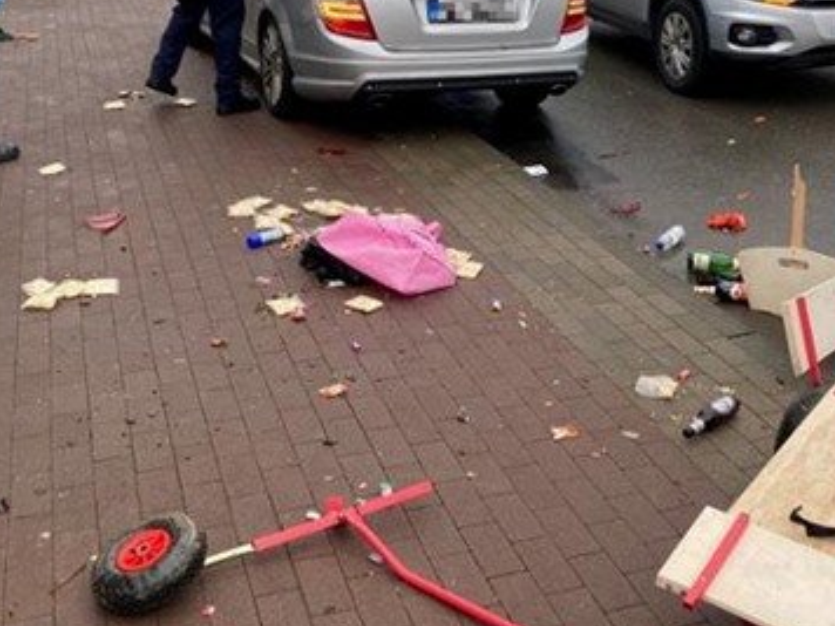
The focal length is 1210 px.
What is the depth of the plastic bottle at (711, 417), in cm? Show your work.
Edges: (684, 437), (738, 397)
True size ≈ 22.8 cm
Size in pixels = sqrt((738 - 684)^2 + (437 - 397)^2) = 67 px
Depth = focal length * true size / size in pixels = 1210 * 22.8 / 67 = 411.8 cm
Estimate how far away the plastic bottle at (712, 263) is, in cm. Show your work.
Edges: (686, 265), (738, 266)
True size ≈ 24.1 cm
Size in pixels = sqrt((738 - 686)^2 + (266 - 265)^2) = 52 px
Depth = focal length * true size / size in pixels = 1210 * 24.1 / 52 = 560.8 cm
